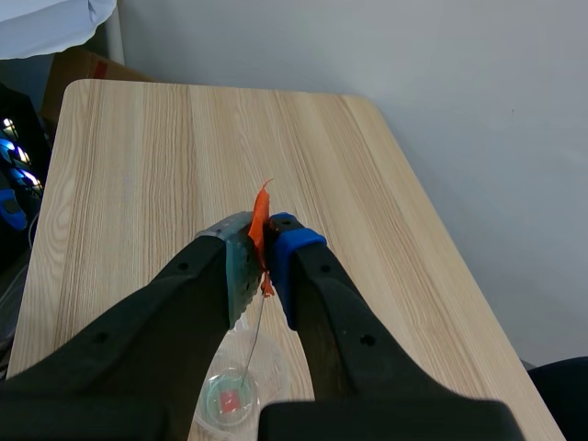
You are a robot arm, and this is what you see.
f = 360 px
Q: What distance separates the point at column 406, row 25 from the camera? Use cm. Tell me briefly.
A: Somewhere near 68.0 cm.
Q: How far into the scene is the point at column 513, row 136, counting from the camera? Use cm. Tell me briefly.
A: 73.9 cm.
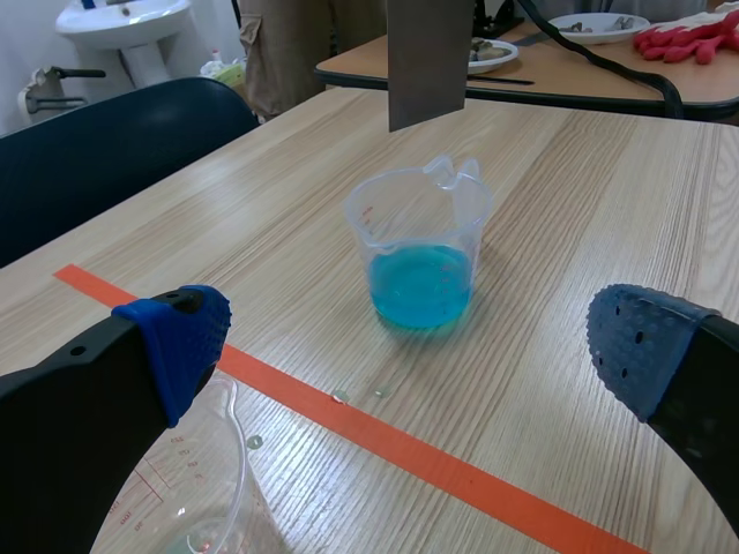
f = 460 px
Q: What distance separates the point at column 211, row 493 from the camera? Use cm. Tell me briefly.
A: Somewhere near 24.9 cm.
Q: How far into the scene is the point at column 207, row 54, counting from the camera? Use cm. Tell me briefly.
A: 216.5 cm.
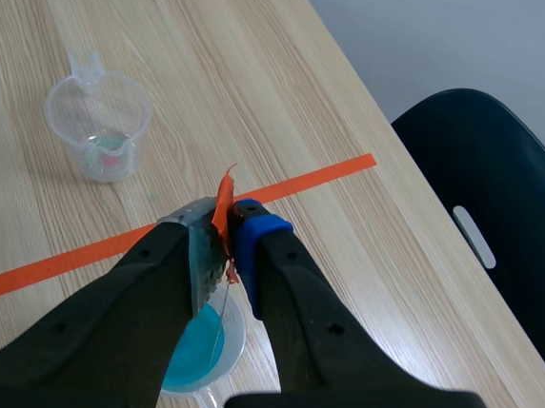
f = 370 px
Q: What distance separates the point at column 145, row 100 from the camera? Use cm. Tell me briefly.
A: Somewhere near 37.2 cm.
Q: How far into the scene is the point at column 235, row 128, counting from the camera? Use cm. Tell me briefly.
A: 48.8 cm.
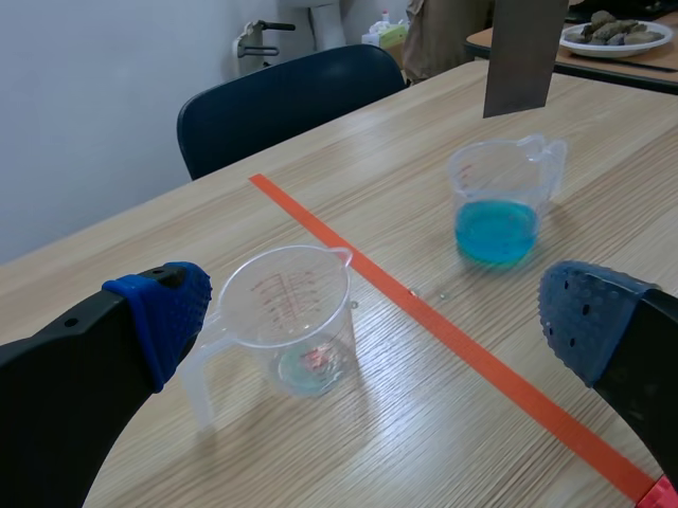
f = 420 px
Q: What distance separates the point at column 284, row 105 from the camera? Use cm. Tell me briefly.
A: Somewhere near 73.4 cm.
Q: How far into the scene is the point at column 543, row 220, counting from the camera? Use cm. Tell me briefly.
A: 42.6 cm.
